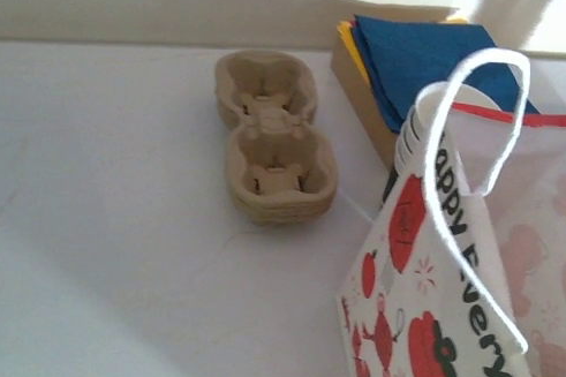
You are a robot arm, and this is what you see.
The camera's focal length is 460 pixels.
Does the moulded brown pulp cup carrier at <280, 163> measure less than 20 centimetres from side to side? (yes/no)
yes
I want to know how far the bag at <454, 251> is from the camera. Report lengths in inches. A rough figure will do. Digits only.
6
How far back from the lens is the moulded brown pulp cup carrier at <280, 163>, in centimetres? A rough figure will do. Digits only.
48
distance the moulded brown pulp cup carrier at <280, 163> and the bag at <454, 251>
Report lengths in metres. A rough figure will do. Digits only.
0.36
